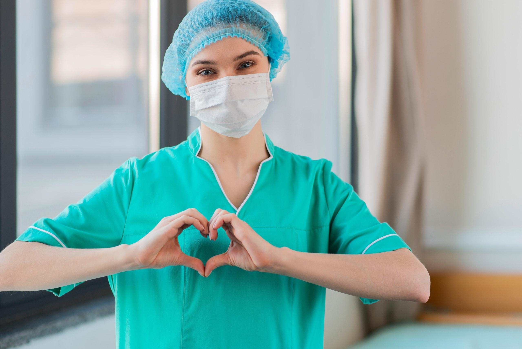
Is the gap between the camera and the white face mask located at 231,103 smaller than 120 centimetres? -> yes
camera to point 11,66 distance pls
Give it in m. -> 1.129 metres
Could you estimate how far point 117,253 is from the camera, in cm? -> 84.3 centimetres
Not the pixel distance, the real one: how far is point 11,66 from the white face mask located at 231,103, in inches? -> 18.7 inches
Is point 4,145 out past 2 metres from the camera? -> no
